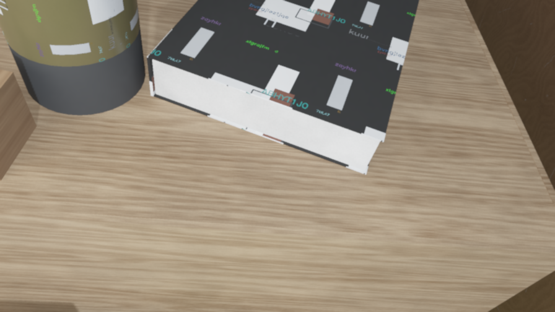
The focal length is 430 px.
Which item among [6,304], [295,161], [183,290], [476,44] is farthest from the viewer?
[476,44]

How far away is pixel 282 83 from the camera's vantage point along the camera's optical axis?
0.874 feet

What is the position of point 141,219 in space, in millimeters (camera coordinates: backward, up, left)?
(-234, -34, 74)

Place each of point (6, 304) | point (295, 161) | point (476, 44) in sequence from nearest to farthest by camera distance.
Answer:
point (295, 161)
point (6, 304)
point (476, 44)

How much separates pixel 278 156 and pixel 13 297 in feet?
0.74

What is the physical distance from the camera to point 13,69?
0.939 ft

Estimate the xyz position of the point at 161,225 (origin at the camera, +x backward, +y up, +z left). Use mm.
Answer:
(-233, -38, 63)

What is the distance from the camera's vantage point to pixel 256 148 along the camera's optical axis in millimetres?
276

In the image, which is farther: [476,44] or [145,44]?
[476,44]

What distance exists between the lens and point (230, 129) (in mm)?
282

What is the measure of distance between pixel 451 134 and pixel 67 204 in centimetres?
25.5

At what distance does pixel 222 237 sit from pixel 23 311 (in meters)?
0.21

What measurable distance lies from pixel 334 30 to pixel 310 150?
93mm

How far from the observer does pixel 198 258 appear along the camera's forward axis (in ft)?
0.87

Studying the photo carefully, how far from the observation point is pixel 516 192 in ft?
0.94

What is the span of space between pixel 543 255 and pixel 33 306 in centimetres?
36.5

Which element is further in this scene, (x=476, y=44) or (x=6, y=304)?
(x=476, y=44)

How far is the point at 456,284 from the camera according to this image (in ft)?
0.98

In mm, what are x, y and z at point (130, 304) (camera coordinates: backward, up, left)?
(-331, -114, 113)

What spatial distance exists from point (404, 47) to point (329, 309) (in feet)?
0.68

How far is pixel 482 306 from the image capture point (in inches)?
13.26

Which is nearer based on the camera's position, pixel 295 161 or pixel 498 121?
pixel 295 161

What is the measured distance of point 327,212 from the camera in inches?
10.01
